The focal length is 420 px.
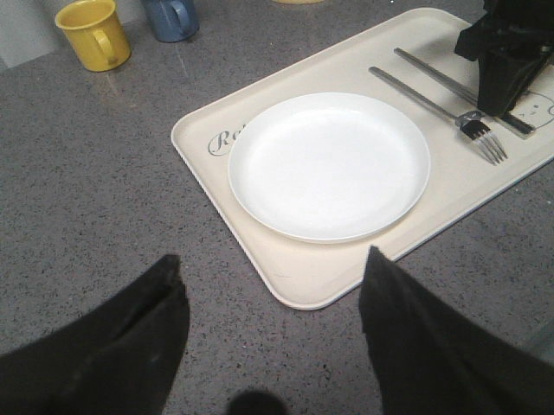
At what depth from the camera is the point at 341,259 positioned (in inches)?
13.59

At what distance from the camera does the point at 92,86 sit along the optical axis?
1.803 ft

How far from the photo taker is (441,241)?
13.60 inches

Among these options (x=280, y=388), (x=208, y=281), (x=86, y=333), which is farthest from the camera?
(x=208, y=281)

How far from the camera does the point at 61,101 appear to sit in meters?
0.535

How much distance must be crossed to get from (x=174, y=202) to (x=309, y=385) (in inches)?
8.11

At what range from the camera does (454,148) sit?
0.406 metres

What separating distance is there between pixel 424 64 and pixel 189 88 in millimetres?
280

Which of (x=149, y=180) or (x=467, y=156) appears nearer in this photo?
(x=467, y=156)

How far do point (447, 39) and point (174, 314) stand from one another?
0.523 m

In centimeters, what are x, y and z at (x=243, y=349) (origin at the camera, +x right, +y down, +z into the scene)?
(-2.5, 11.7, 30.9)

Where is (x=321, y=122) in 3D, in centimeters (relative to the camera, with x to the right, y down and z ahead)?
(4.6, -7.0, 44.6)

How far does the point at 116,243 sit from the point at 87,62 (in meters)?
0.294

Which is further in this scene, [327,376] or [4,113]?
[4,113]

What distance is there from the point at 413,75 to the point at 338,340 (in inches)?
12.46

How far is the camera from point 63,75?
1.880 feet

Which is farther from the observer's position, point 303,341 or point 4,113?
point 4,113

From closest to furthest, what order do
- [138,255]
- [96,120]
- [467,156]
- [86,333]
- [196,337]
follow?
[86,333], [196,337], [138,255], [467,156], [96,120]

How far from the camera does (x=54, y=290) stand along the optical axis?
1.182 ft

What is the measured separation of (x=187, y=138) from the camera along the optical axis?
458mm

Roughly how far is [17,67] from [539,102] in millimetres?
656

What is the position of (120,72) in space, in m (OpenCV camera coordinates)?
(-0.207, -0.153, 0.562)

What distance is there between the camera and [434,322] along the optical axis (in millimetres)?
80
